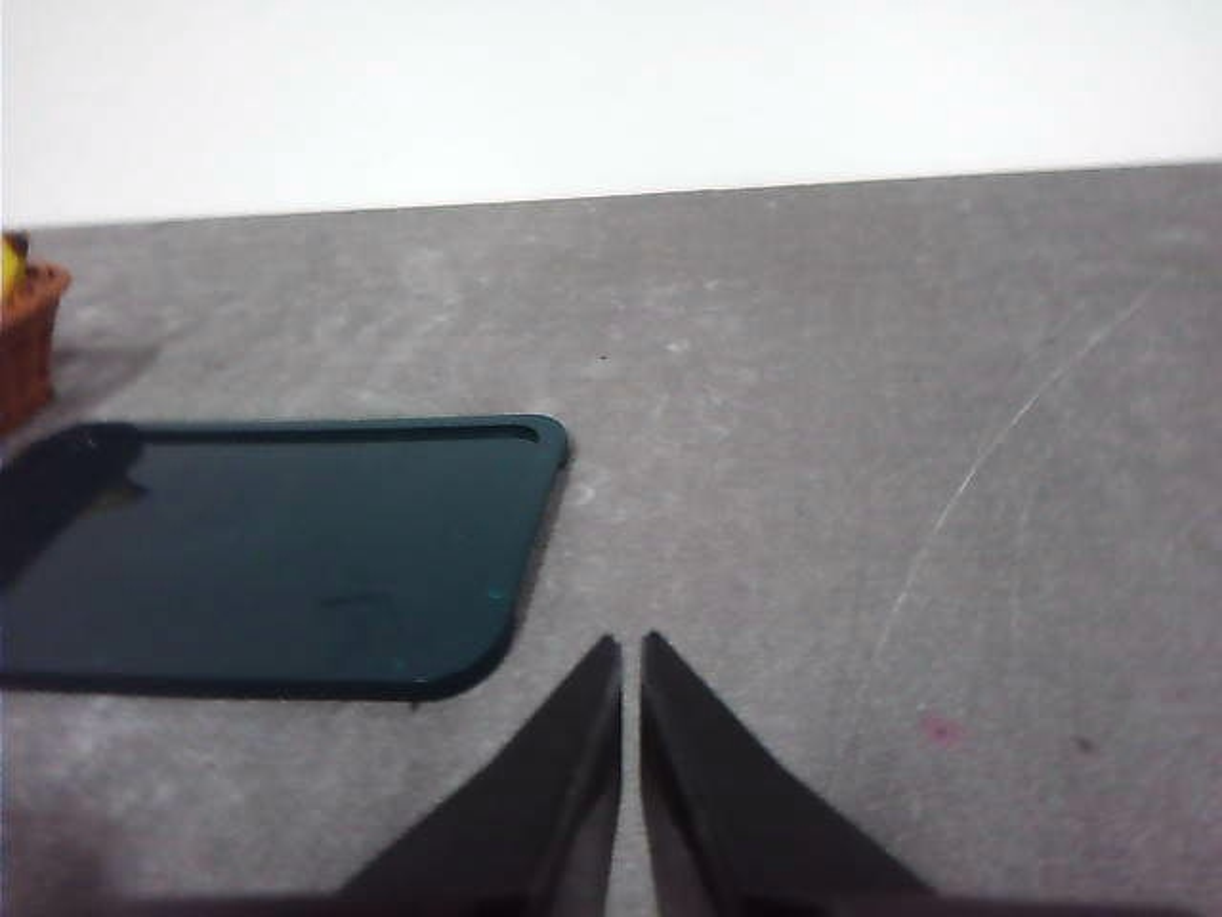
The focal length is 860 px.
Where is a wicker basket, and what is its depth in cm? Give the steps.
Location: (27, 314)
Edges: (12, 428), (40, 263)
Size in pixels = sqrt((40 - 12)^2 + (428 - 263)^2) = 167 px
True size ≈ 8.9 cm
Distance = focal length * true size / size in pixels = 860 * 8.9 / 167 = 45.8 cm
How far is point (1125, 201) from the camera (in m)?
0.57
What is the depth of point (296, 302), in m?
0.56
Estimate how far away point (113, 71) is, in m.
0.68
